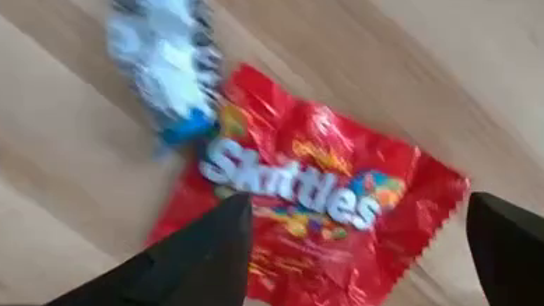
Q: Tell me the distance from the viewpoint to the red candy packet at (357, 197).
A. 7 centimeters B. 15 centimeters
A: B. 15 centimeters
